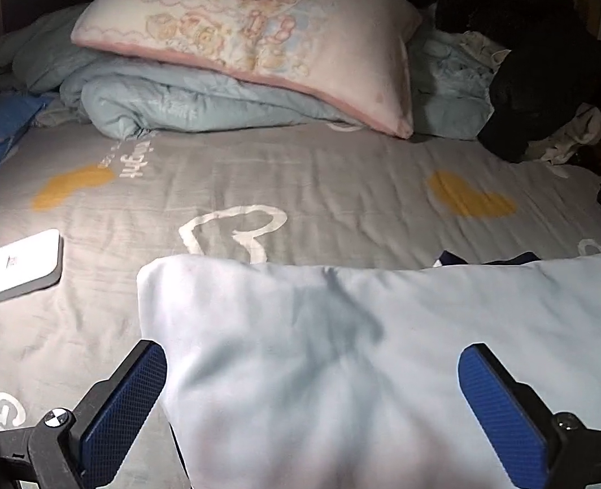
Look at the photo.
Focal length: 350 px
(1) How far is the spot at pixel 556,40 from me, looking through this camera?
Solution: Around 19.7 in
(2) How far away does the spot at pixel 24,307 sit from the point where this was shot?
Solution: Around 9.7 in
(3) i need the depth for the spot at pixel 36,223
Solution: Around 14.0 in
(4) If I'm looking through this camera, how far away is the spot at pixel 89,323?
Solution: Around 10.0 in
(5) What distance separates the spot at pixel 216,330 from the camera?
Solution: Around 7.2 in
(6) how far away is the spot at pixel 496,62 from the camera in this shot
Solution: Around 25.0 in
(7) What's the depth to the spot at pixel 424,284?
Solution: Around 10.0 in
